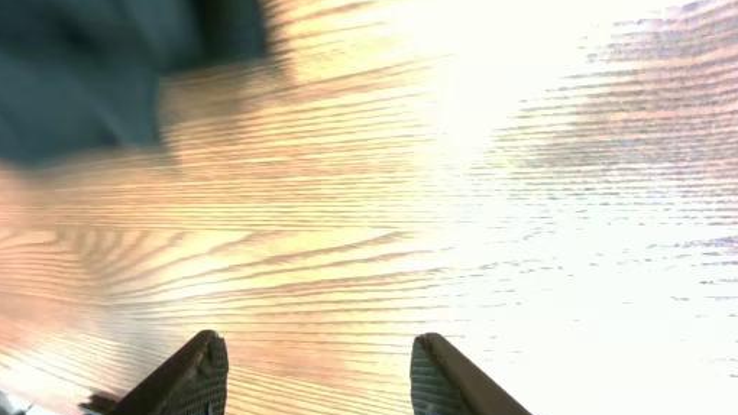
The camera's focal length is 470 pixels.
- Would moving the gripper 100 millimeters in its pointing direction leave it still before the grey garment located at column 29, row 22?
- Yes.
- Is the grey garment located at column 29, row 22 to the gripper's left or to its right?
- Left.
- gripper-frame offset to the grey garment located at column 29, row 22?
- Left 214 millimeters, up 38 millimeters and forward 289 millimeters.
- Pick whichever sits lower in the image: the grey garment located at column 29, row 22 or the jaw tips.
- The jaw tips.
